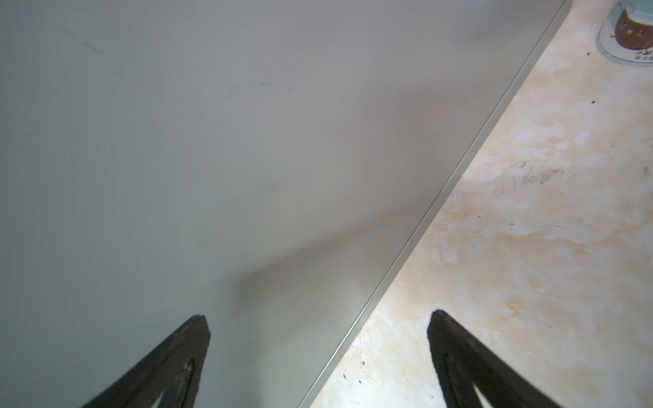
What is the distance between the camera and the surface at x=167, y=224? About 0.086 meters.
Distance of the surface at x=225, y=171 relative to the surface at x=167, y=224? About 0.028 meters.
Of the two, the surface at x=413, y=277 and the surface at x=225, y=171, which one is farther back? The surface at x=413, y=277.
